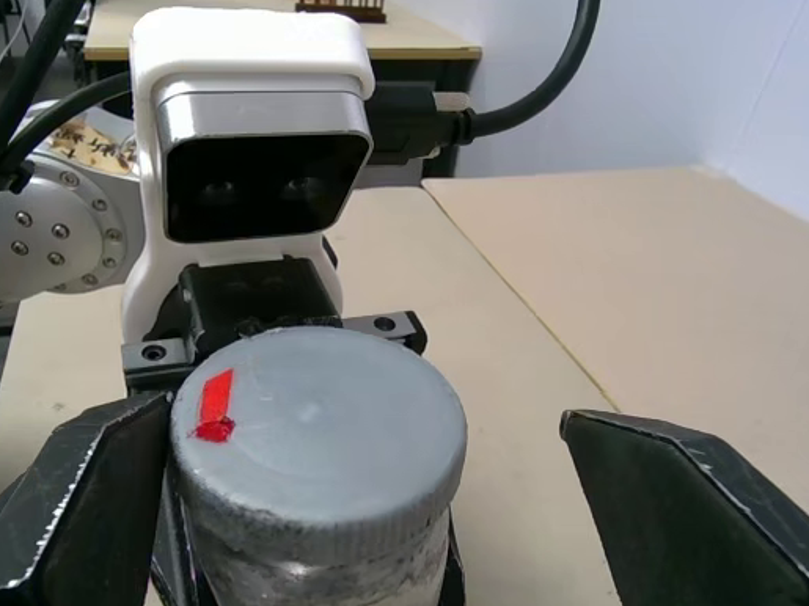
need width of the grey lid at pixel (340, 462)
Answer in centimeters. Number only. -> 4.3
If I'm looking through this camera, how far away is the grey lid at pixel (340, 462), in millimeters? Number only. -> 87
